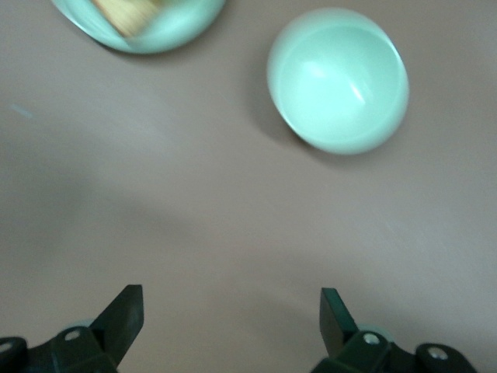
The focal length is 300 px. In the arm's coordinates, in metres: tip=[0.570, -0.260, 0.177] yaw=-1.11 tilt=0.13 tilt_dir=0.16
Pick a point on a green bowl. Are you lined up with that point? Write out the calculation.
Green bowl: at (338, 83)
Going straight down, the gripper lands at: (236, 250)
Gap right in the image ≈ 0.119 m
Gap up in the image ≈ 0.186 m
Image right, in the arm's axes = (cos(yaw), sin(yaw)) = (cos(-1.11), sin(-1.11)) = (0.445, -0.896)
Image up, in the arm's axes = (-sin(yaw), cos(yaw)) = (0.896, 0.445)
Move = gap right × image right + gap up × image up = 0.119 × (0.445, -0.896) + 0.186 × (0.896, 0.445) = (0.220, -0.024) m
Goal = tip + move = (0.570, -0.260) + (0.220, -0.024) = (0.790, -0.284) m
Distance to move = √(0.220² + (-0.024)²) = 0.221 m
Lined up (within 0.02 m)? 0.221 ≥ 0.02, so no
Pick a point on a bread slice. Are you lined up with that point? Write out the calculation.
Bread slice: at (130, 15)
Going straight down, the gripper lands at: (236, 250)
Gap right in the image ≈ -0.110 m
Gap up in the image ≈ 0.260 m
Image right, in the arm's axes = (cos(yaw), sin(yaw)) = (cos(-1.11), sin(-1.11)) = (0.445, -0.896)
Image up, in the arm's axes = (-sin(yaw), cos(yaw)) = (0.896, 0.445)
Move = gap right × image right + gap up × image up = -0.110 × (0.445, -0.896) + 0.260 × (0.896, 0.445) = (0.184, 0.214) m
Goal = tip + move = (0.570, -0.260) + (0.184, 0.214) = (0.754, -0.046) m
Distance to move = √(0.184² + 0.214²) = 0.282 m
Lined up (within 0.02 m)? 0.282 ≥ 0.02, so no
